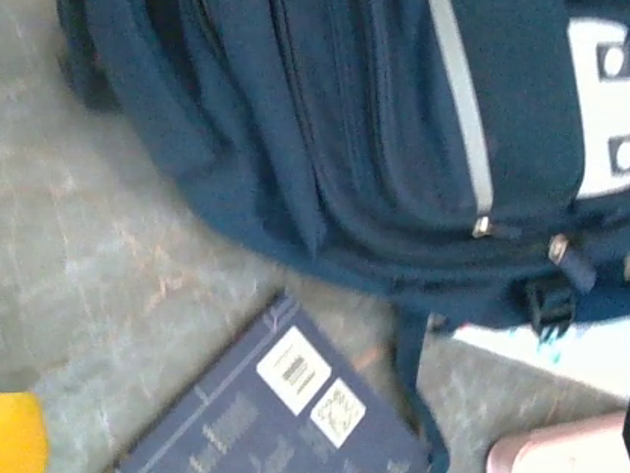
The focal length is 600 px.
In which horizontal direction must the bag at pixel column 442, row 64 be translated to be centred in the frame? Answer: left
where is the book at pixel column 280, row 452 relative to the bag at pixel column 442, row 64 in camera left/right, up/down, forward/back terms? [mm] Use signs: + is right and up and forward. Answer: -78, -194, +26
